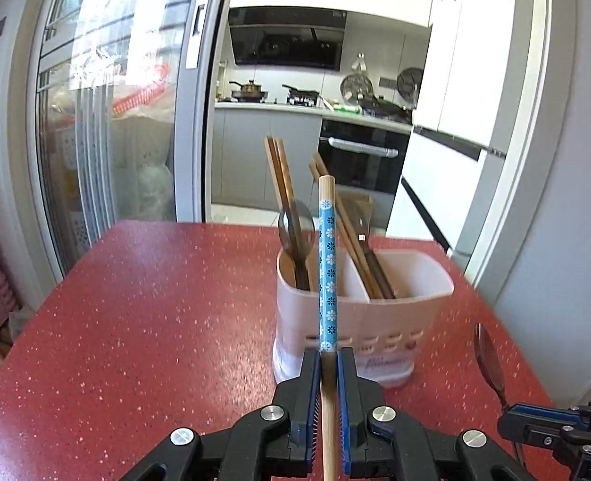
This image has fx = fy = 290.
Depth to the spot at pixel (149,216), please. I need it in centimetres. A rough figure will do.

Roughly 77 centimetres

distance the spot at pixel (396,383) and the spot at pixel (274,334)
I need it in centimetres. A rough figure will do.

Roughly 16 centimetres

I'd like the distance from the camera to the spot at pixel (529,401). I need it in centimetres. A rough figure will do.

Roughly 24 centimetres

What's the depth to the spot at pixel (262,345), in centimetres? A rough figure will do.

Roughly 33 centimetres

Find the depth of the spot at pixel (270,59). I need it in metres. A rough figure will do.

Roughly 2.11 metres

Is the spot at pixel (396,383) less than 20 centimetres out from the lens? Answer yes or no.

No

